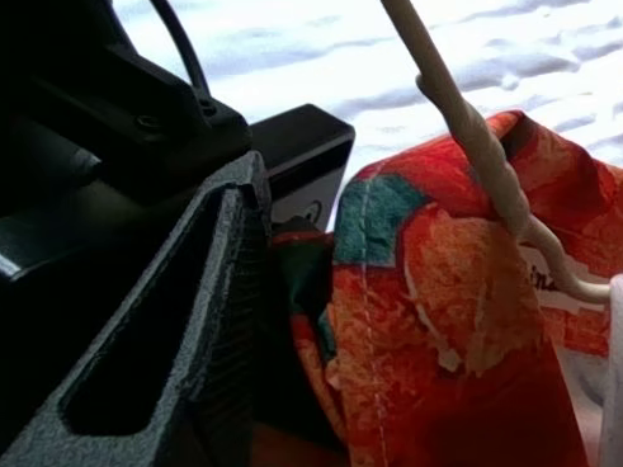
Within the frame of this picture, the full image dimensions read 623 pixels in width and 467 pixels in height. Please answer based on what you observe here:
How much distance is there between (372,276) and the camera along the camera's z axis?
0.158 meters

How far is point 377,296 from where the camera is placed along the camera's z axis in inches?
6.17

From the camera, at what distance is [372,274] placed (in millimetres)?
158

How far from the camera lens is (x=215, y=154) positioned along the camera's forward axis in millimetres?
190

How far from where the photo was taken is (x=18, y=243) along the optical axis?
166 mm

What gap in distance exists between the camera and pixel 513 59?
2.280 ft

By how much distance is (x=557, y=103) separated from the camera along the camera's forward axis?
2.222 ft

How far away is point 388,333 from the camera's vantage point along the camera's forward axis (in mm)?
155

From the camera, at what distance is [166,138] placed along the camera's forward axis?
186 millimetres
